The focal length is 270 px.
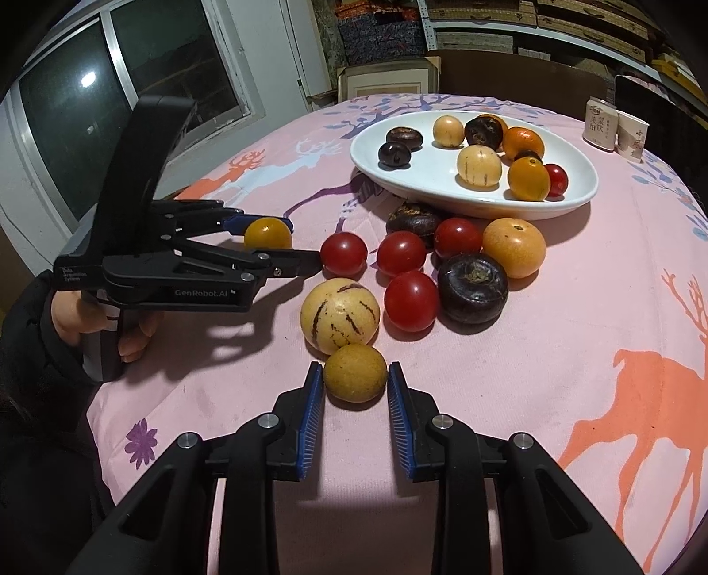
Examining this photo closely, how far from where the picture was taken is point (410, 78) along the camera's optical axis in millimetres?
1025

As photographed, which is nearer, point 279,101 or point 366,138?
point 366,138

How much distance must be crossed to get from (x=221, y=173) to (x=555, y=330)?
0.483 metres

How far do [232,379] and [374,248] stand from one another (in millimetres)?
130

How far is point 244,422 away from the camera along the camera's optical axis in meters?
0.127

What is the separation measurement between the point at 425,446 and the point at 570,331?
0.380 ft

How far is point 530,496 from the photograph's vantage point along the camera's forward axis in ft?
0.139

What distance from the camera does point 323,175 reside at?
29.0 cm

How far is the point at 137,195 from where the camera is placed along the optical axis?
8.7cm

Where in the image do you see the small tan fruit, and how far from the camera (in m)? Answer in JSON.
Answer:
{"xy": [355, 373], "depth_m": 0.111}

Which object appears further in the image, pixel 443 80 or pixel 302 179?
pixel 443 80

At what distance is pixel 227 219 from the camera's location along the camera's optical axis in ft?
0.618

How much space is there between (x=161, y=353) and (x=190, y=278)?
0.353ft

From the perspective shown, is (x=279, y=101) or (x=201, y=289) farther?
(x=279, y=101)

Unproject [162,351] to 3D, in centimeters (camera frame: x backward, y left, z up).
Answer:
(-17.0, 15.0, -3.8)

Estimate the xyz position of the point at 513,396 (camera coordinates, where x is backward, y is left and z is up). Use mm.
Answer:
(-108, -74, -45)

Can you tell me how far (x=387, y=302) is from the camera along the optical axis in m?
0.139

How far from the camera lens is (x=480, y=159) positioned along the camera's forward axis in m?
0.186
